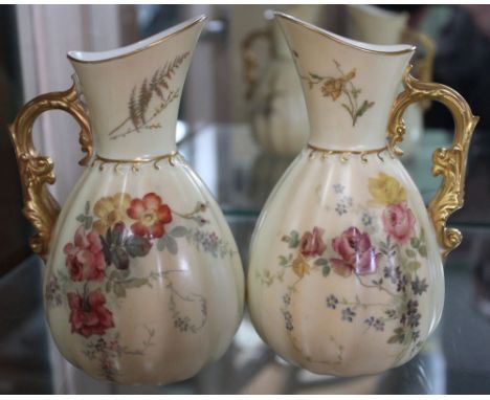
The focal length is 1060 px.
[INFO] gripper opening for the porcelain jug near column 133, row 223: 3.8 inches.
[INFO] distance from the gold rim on spout near column 346, row 39 to the porcelain jug near column 133, row 223: 5.6 inches.
[INFO] physical length of the gold rim on spout near column 346, row 39: 2.8 inches.
